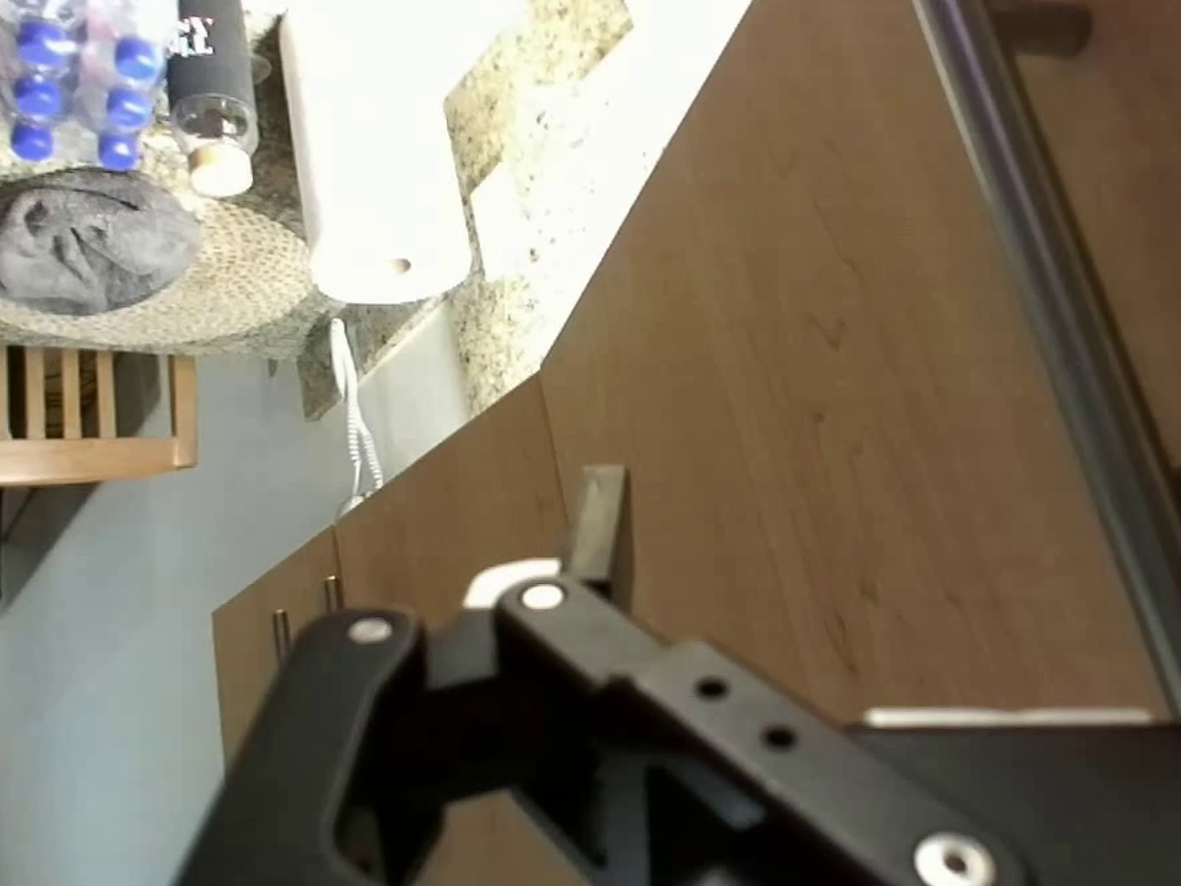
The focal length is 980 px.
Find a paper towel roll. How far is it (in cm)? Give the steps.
Location: (374, 149)
Endpoints: (296, 156), (449, 135)
Apparent size = √((449 − 296)² + (156 − 135)²) = 154 px
Actual size ≈ 15.3 cm
Distance = focal length × actual size / apparent size = 980 × 15.3 / 154 = 97.4 cm
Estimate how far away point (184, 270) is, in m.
1.12
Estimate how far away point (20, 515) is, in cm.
316.0
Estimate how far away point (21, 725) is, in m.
3.11
